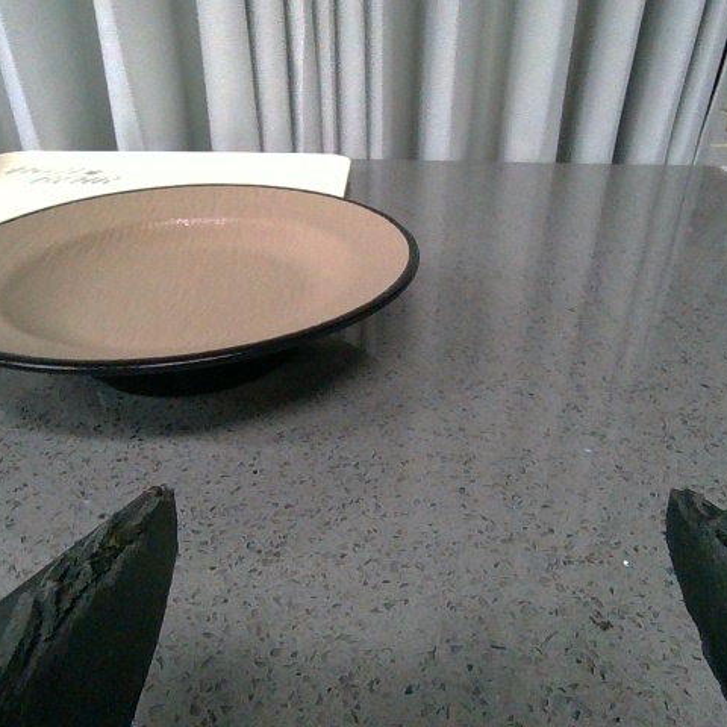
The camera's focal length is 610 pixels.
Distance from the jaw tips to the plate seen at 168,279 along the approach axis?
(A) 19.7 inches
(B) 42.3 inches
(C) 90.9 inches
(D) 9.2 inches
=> D
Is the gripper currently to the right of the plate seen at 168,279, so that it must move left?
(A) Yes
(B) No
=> A
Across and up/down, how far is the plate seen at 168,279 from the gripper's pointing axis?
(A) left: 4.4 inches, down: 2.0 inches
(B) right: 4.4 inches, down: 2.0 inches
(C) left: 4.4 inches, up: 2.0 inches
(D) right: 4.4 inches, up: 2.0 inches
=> A
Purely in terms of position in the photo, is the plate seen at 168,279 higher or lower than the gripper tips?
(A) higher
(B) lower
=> A
